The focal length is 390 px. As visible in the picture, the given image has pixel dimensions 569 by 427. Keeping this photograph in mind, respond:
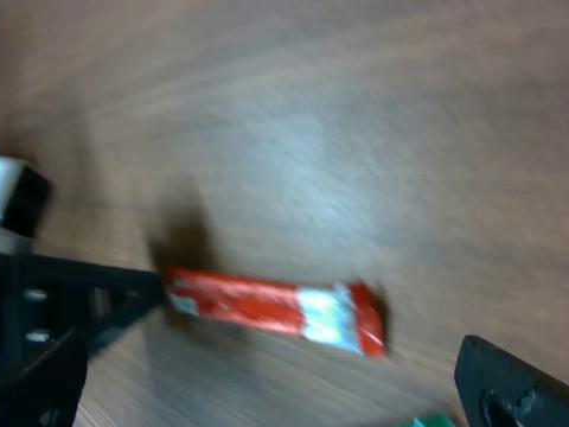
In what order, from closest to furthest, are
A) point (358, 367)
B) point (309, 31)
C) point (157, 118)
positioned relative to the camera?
point (358, 367)
point (309, 31)
point (157, 118)

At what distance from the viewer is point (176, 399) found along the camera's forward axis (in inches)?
10.06

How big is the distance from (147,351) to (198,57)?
216 millimetres

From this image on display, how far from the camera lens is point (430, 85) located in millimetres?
161

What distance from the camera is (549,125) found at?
0.13 meters

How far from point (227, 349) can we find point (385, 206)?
128mm

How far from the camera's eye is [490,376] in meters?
0.08

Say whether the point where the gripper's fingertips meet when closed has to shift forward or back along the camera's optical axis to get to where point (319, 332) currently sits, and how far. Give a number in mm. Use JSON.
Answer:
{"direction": "forward", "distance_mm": 76}

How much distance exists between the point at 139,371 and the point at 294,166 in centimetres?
20.2

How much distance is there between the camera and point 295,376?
19.5 centimetres

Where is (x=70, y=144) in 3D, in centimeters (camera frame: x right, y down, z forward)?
(-22.7, -7.4, 39.8)

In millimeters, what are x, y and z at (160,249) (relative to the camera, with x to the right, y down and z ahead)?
(-91, 26, 278)

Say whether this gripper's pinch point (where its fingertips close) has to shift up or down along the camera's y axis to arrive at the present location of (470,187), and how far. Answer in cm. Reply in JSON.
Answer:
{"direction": "up", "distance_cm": 4.4}

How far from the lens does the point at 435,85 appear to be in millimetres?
160

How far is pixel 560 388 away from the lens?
68 mm

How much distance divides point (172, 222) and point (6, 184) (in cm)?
10.1

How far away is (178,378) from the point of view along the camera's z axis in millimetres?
255

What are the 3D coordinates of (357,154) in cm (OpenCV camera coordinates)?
(3.4, -2.7, 18.1)

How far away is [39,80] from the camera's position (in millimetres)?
476

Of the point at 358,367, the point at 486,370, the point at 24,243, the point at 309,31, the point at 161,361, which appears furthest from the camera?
the point at 161,361

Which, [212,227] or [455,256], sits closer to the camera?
[455,256]

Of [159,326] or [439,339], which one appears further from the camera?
[159,326]

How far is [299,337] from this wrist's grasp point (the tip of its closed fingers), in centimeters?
10.5

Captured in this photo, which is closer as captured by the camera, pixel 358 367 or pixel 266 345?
pixel 358 367

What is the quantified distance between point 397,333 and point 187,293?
13.2cm

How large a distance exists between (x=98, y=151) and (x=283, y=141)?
226mm

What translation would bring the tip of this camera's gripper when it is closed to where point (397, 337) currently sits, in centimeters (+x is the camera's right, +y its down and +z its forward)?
(5.1, 1.7, 6.8)
